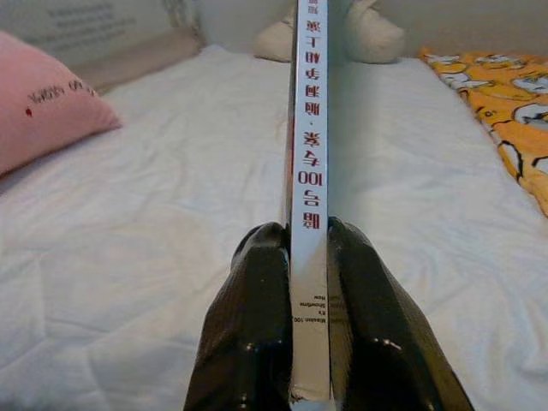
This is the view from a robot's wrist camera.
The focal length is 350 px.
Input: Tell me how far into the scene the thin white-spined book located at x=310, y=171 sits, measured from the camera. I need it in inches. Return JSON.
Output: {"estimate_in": 3.6}
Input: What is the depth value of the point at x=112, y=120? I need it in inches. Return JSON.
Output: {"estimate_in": 23.1}
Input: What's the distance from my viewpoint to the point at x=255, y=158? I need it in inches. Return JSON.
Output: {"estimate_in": 19.9}
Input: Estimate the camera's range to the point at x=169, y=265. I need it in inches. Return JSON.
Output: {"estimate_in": 12.9}
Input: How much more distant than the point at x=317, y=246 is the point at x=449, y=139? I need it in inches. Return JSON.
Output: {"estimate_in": 18.7}
